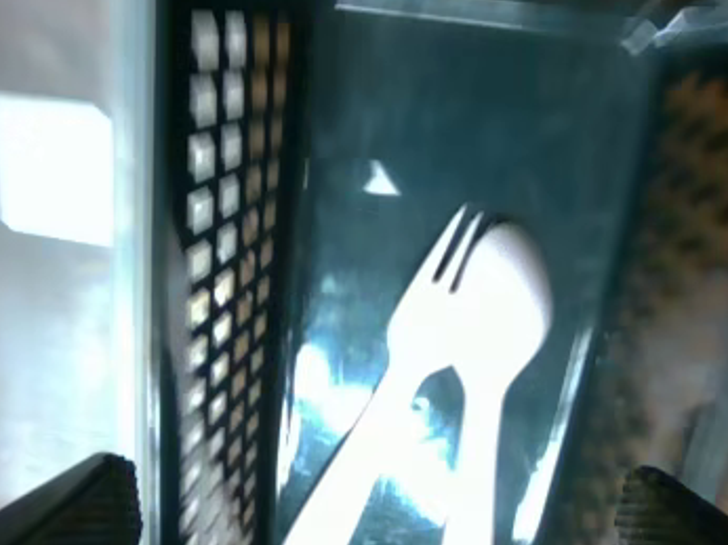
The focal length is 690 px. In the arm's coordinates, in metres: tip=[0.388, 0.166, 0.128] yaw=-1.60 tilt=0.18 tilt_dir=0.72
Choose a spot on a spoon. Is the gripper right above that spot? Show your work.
Spoon: at (501, 287)
Spot straight below the gripper: (426, 254)
Offset right in the picture ≈ 0.024 m
Offset up in the picture ≈ -0.009 m
Picture right, in the arm's axes = (cos(yaw), sin(yaw)) = (cos(-1.60), sin(-1.60)) = (-0.029, -1.000)
Picture up, in the arm's axes = (-sin(yaw), cos(yaw)) = (1.000, -0.029)
Move = offset right × picture right + offset up × picture up = 0.024 × (-0.029, -1.000) + (-0.009) × (1.000, -0.029) = (-0.010, -0.024) m
Target = tip + move = (0.388, 0.166) + (-0.010, -0.024) = (0.378, 0.142) m
Length of the move = √((-0.010)² + (-0.024)²) = 0.026 m
Lined up (within 0.02 m)? 0.026 ≥ 0.02, so no
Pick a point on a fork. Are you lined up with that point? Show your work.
Fork: at (423, 327)
Spot straight below the gripper: (426, 254)
Offset right in the picture ≈ 0.000 m
Offset up in the picture ≈ -0.024 m
Picture right, in the arm's axes = (cos(yaw), sin(yaw)) = (cos(-1.60), sin(-1.60)) = (-0.029, -1.000)
Picture up, in the arm's axes = (-sin(yaw), cos(yaw)) = (1.000, -0.029)
Move = offset right × picture right + offset up × picture up = 0.000 × (-0.029, -1.000) + (-0.024) × (1.000, -0.029) = (-0.024, 0.001) m
Target = tip + move = (0.388, 0.166) + (-0.024, 0.001) = (0.364, 0.167) m
Length of the move = √((-0.024)² + 0.001²) = 0.024 m
Lined up (within 0.02 m)? 0.024 ≥ 0.02, so no
